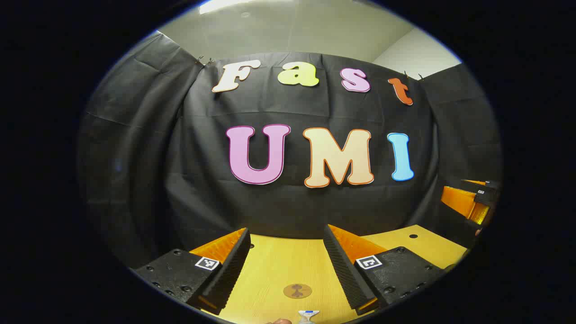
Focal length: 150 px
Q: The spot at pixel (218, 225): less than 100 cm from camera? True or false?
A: true
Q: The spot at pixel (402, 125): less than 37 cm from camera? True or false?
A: false
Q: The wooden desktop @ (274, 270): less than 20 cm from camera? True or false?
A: false
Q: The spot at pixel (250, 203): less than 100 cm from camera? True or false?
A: true
